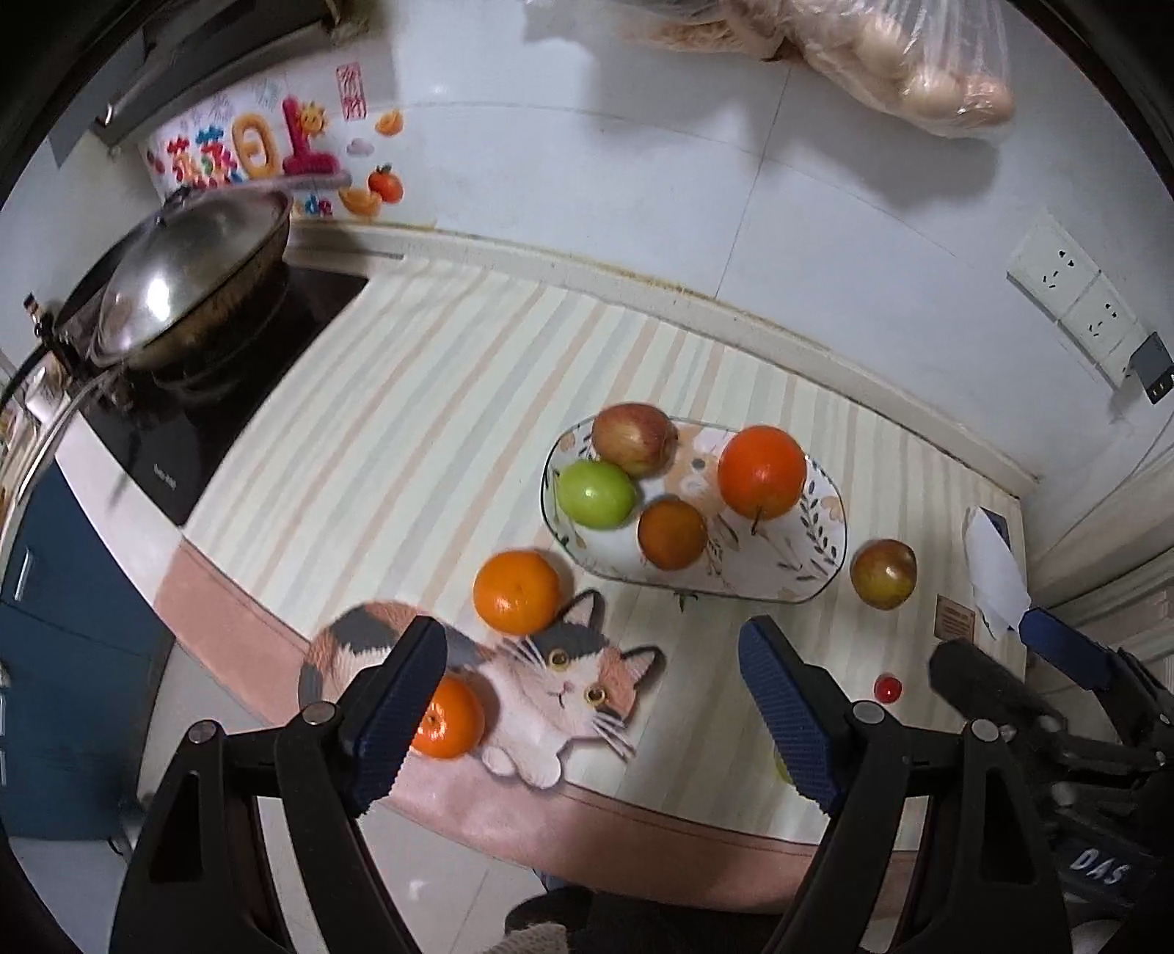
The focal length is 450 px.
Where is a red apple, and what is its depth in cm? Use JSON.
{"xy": [635, 439], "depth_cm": 33.9}
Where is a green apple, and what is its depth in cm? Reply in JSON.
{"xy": [596, 494], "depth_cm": 32.9}
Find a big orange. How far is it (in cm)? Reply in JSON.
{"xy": [764, 472], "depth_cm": 32.8}
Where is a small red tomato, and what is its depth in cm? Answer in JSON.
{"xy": [888, 688], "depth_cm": 31.2}
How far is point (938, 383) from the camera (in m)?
0.40
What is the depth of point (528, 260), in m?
0.48
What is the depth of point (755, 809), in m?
0.28
